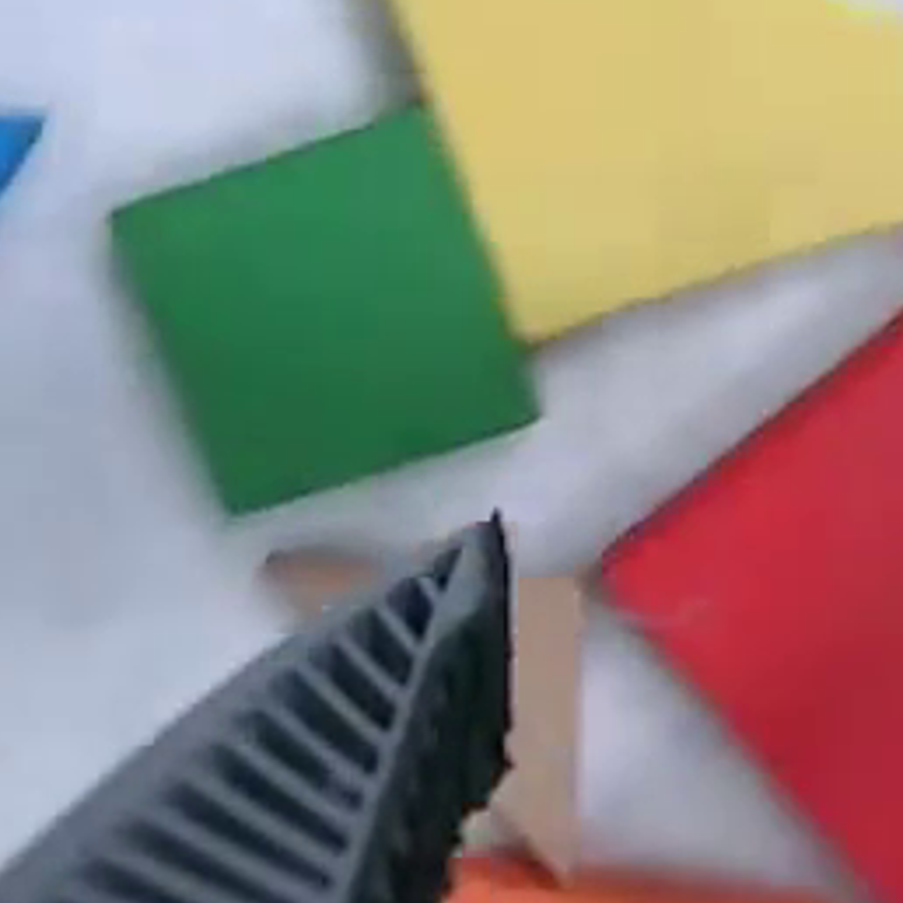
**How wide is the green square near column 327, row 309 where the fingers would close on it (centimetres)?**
3.6

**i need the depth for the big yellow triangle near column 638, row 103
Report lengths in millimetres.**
166

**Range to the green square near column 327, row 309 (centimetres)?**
16.7

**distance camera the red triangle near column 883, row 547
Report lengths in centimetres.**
17.1

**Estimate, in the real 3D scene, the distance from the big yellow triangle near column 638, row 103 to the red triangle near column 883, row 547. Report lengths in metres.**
0.055

